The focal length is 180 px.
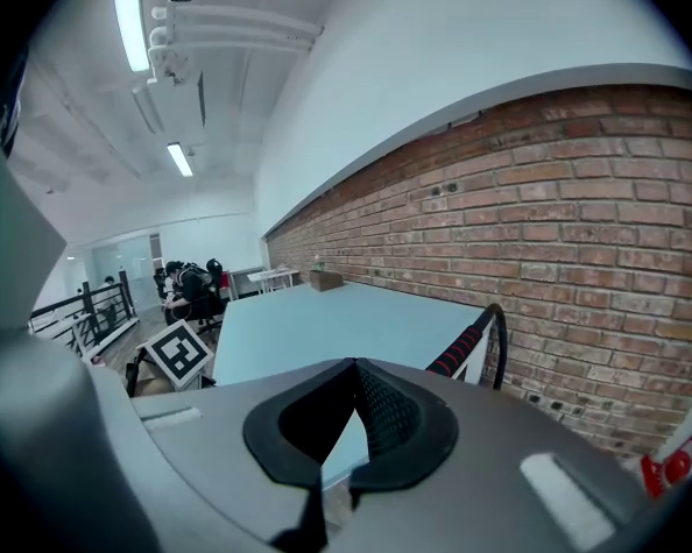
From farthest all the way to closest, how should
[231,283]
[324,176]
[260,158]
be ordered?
[231,283] → [260,158] → [324,176]

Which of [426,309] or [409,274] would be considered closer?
[426,309]

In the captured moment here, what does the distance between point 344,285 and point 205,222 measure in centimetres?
410.4

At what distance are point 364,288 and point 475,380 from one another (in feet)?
2.311

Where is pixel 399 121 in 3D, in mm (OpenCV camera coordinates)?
(183, -557, 491)

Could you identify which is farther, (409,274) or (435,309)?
(409,274)

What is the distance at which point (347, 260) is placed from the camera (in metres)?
1.195

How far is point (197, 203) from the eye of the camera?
3.183 m

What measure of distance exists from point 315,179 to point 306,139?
36.6 cm

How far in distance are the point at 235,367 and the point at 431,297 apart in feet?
2.427

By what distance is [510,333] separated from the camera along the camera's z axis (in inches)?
17.24

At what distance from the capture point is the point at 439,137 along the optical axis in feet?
1.651

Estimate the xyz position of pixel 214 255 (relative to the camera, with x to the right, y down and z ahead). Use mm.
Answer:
(-3038, -476, 3569)

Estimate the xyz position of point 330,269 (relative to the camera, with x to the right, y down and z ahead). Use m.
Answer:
(-0.130, -0.058, 1.449)

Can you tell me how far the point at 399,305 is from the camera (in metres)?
0.688

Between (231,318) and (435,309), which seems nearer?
(435,309)

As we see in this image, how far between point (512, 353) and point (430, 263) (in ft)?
1.509

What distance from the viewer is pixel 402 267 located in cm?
80.6

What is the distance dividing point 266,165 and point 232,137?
91.0 cm

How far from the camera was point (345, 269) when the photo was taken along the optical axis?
48.97 inches

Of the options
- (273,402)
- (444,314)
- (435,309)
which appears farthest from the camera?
(435,309)

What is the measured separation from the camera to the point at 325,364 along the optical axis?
9.9 centimetres

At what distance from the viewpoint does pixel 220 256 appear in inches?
143.31
